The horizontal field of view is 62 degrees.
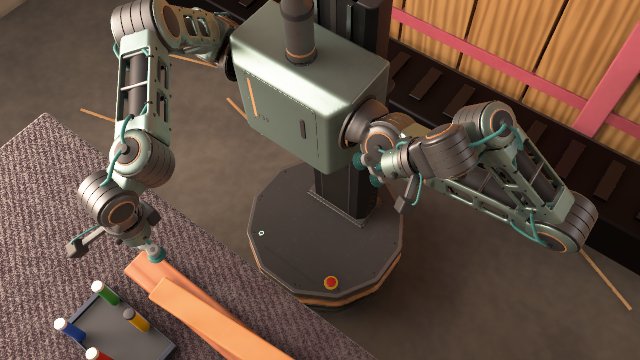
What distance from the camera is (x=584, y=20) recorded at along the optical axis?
1785 mm

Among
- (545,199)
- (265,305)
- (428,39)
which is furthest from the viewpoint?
(428,39)

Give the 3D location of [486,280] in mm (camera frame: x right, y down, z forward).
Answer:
(636, 384, 2041)

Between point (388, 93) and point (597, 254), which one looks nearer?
point (388, 93)

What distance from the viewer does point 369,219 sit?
6.227 feet

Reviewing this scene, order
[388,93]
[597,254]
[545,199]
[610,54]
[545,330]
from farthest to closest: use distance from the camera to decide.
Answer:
[597,254] > [545,330] > [610,54] > [388,93] > [545,199]

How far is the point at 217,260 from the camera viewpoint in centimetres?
128.2

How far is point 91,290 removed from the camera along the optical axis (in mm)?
1255

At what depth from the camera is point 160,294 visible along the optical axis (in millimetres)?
1209

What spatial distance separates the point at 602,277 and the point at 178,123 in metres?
1.886

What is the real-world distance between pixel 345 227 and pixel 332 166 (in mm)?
684

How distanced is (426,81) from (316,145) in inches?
44.39

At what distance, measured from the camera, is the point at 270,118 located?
124.5cm

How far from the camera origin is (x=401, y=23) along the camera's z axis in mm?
2360

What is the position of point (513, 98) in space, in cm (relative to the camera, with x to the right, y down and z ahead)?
(81.3, -34.2, 224.5)

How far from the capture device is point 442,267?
2.073 meters

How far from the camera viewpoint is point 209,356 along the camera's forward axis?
1.170m

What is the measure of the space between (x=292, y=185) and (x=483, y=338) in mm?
888

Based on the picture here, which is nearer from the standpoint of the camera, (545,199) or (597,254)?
(545,199)

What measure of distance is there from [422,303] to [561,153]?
30.29 inches

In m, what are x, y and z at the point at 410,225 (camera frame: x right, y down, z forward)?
(0.367, 0.185, 2.167)

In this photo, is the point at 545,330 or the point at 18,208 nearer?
the point at 18,208

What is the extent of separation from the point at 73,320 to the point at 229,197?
1099mm
